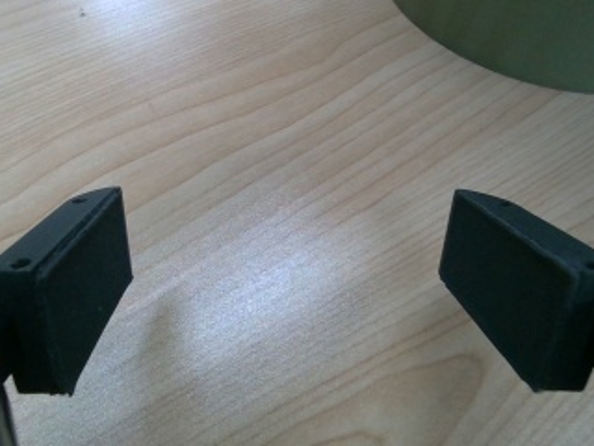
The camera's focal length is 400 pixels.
Between the point at [307, 190] and the point at [492, 261], the one that lies farther from the camera is the point at [307, 190].
Of the point at [277, 287] and the point at [516, 99], the more distant from the viewpoint is the point at [516, 99].
Relative to the camera, the point at [216, 166] sits at a depth of 5.7 inches.
In this image, the depth of the point at [379, 43] is roughly 7.2 inches.
Looking through the camera, the point at [25, 170] is about 5.4 inches away.
